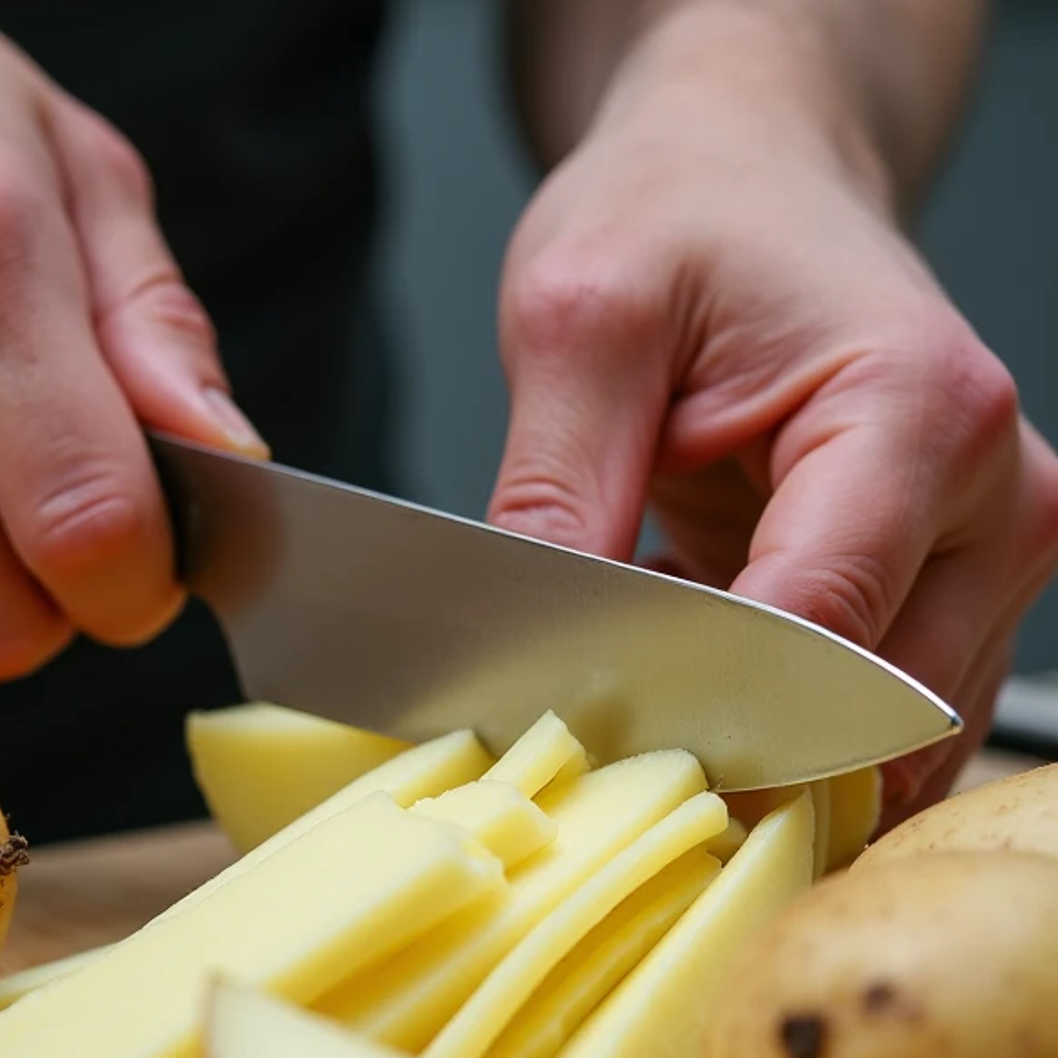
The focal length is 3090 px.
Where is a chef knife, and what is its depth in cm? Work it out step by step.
Location: (518, 635)
Edge pixels: (179, 547), (957, 729)
Apparent size = √((957 - 179)² + (729 - 547)²) = 799 px
Real size ≈ 15.9 cm
Distance = focal length × real size / apparent size = 3090 × 15.9 / 799 = 61.5 cm
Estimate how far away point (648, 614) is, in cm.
58.5
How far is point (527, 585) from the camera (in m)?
0.605
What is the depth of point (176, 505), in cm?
66.9
